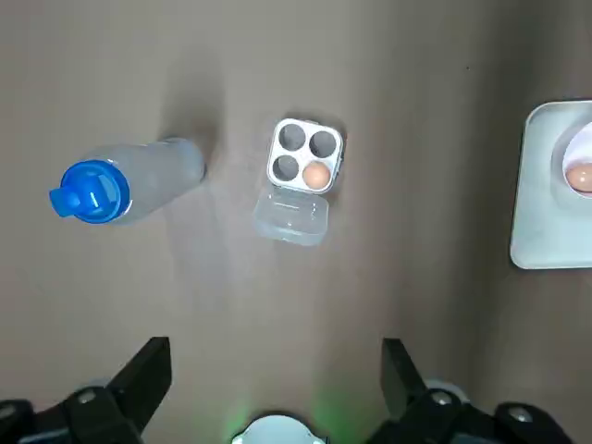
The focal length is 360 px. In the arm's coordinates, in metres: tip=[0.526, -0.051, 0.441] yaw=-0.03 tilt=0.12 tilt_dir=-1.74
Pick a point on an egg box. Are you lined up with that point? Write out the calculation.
Egg box: at (306, 154)
Spot straight below the gripper: (301, 193)
Error right in the picture ≈ 0.008 m
Error up in the picture ≈ 0.059 m
Picture right, in the arm's axes = (cos(yaw), sin(yaw)) = (cos(-0.03), sin(-0.03)) = (1.000, -0.030)
Picture up, in the arm's axes = (-sin(yaw), cos(yaw)) = (0.030, 1.000)
Move = error right * picture right + error up * picture up = 0.008 * (1.000, -0.030) + 0.059 * (0.030, 1.000) = (0.010, 0.059) m
Goal = tip + move = (0.526, -0.051) + (0.010, 0.059) = (0.536, 0.008) m
Length of the move = sqrt(0.010^2 + 0.059^2) = 0.060 m
Lined up (within 0.02 m)? 0.060 >= 0.02, so no
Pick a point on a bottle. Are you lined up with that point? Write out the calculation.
Bottle: at (129, 180)
Spot straight below the gripper: (301, 193)
Error right in the picture ≈ -0.172 m
Error up in the picture ≈ 0.044 m
Picture right, in the arm's axes = (cos(yaw), sin(yaw)) = (cos(-0.03), sin(-0.03)) = (1.000, -0.030)
Picture up, in the arm's axes = (-sin(yaw), cos(yaw)) = (0.030, 1.000)
Move = error right * picture right + error up * picture up = -0.172 * (1.000, -0.030) + 0.044 * (0.030, 1.000) = (-0.171, 0.049) m
Goal = tip + move = (0.526, -0.051) + (-0.171, 0.049) = (0.355, -0.002) m
Length of the move = sqrt((-0.171)^2 + 0.049^2) = 0.178 m
Lined up (within 0.02 m)? 0.178 >= 0.02, so no
